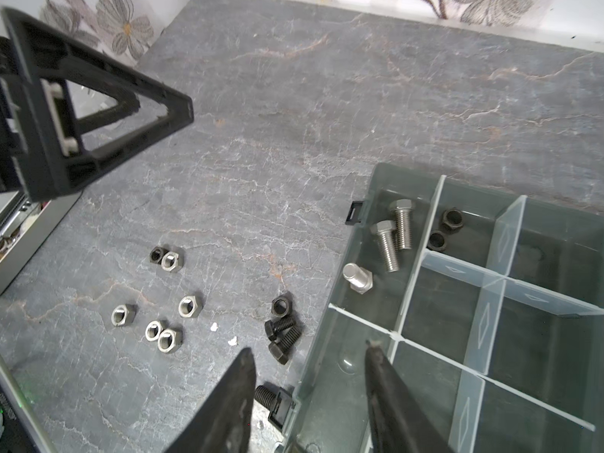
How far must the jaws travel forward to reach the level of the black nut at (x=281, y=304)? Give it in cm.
About 16.0 cm
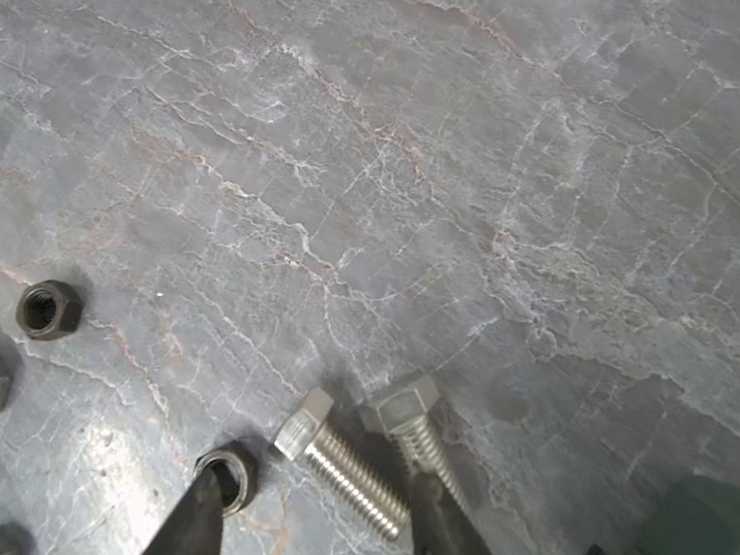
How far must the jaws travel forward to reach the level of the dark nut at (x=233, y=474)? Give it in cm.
About 4.8 cm
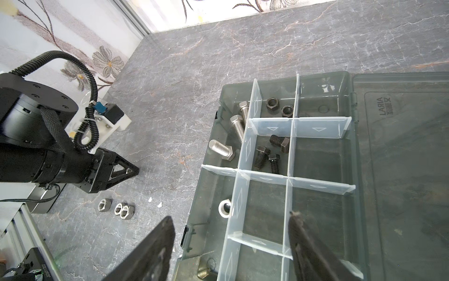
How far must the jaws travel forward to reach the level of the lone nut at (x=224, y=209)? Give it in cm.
About 11.0 cm
